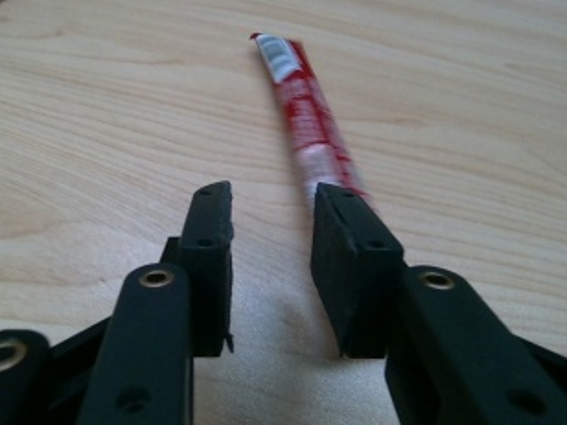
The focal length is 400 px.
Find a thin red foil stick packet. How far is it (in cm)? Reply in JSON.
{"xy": [308, 122], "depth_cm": 16.0}
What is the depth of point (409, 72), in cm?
19.6
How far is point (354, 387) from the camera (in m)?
0.11
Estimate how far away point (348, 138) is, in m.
0.17
